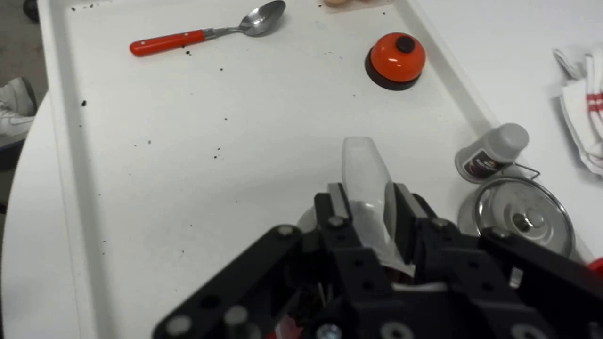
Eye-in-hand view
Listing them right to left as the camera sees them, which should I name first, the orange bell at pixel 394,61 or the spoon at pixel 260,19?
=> The orange bell.
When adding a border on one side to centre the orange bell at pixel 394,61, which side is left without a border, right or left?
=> Left.
